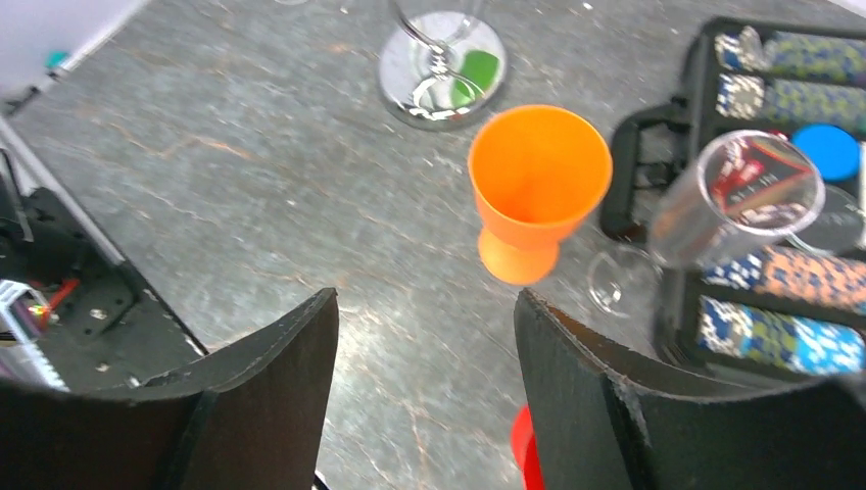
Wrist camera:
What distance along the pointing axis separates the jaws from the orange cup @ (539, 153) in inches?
6.6 inches
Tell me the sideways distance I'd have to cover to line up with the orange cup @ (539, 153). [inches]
3.1 inches to the right
